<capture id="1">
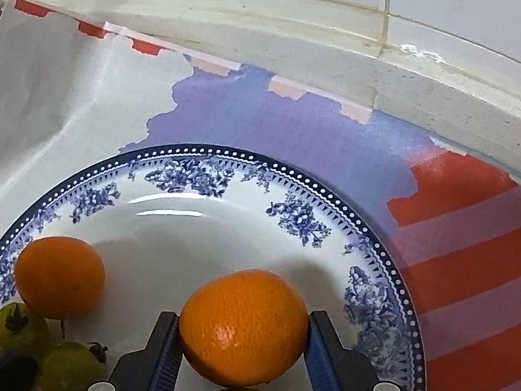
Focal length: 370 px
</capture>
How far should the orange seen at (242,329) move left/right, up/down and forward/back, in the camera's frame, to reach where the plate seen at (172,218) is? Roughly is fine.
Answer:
Left: 3 centimetres, up: 3 centimetres, forward: 7 centimetres
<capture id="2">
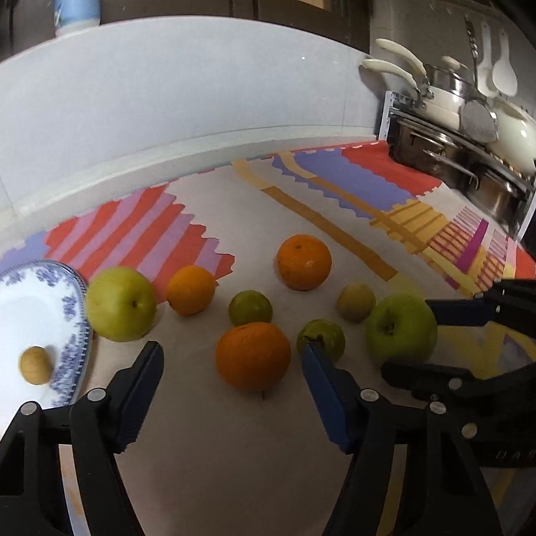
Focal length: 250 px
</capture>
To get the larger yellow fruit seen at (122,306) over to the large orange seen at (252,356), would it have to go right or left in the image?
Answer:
Right
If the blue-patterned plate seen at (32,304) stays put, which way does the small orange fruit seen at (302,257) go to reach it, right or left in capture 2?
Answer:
Left
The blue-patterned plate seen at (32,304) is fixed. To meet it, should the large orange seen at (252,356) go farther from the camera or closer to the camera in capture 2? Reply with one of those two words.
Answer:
Farther
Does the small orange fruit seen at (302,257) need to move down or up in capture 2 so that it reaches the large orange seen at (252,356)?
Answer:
Down
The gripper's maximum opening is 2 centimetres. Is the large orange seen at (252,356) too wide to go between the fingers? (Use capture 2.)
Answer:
Yes
